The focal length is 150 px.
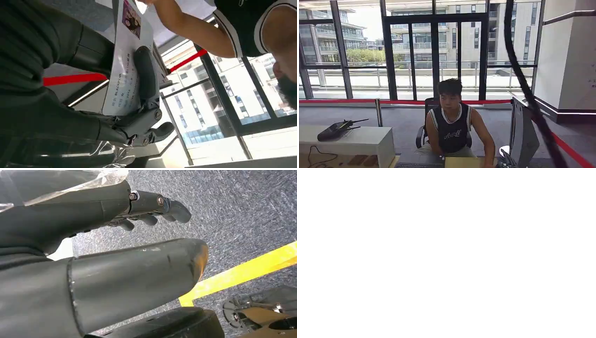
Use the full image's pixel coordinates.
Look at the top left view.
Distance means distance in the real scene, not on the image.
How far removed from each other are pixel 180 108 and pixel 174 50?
4.595 ft

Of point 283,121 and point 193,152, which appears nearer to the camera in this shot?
point 283,121

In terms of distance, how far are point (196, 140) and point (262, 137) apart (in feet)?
4.184

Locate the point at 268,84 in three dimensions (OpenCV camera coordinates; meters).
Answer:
(2.103, -0.005, 2.635)

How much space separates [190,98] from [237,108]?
3.219 feet

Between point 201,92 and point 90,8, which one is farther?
point 201,92

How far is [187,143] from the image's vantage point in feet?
11.836

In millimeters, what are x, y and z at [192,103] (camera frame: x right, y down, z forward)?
(1015, 426, 3522)

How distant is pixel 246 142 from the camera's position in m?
2.926

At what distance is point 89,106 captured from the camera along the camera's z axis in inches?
149.41

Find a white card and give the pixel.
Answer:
(126,52)

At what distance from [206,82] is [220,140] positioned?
50.49 inches

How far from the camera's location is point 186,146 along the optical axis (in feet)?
11.893

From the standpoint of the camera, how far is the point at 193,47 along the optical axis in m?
3.465

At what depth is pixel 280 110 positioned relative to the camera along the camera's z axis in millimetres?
2550

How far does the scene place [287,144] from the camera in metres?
2.610

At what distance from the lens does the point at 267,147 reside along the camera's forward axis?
9.042ft

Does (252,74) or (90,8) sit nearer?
(90,8)
